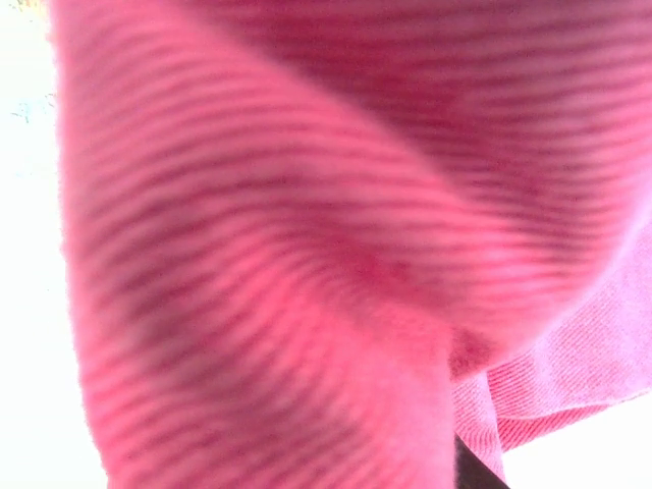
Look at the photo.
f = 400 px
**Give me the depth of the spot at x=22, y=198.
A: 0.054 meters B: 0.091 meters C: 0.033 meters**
B

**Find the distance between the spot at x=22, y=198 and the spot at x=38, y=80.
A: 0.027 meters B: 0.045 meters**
A

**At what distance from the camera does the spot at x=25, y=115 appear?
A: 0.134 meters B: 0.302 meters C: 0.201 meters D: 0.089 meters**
D

